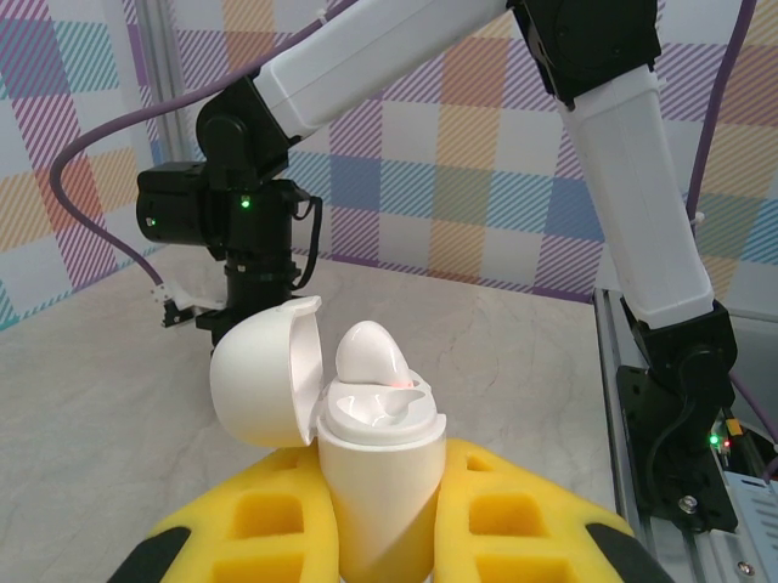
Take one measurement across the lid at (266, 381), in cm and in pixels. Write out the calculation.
Real size ≈ 2.1 cm
Endpoints: (266, 311), (266, 446)
Apparent size = 446 - 311 = 135 px
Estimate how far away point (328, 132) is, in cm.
76.7
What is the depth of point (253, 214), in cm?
38.5
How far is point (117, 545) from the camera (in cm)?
34.2
